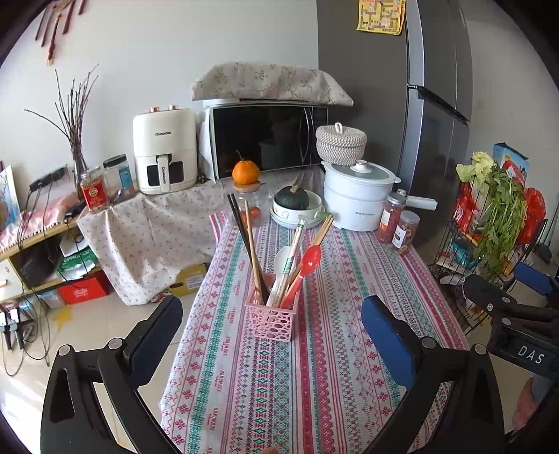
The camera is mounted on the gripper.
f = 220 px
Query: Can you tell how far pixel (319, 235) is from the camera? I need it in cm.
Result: about 33.1 centimetres
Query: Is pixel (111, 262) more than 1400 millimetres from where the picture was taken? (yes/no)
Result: no
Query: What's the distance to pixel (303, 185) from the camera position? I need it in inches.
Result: about 35.4 inches
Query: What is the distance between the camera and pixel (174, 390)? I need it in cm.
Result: about 25.1 centimetres
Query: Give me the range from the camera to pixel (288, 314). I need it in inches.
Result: about 11.9 inches
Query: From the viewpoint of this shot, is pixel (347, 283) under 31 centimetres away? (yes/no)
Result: no
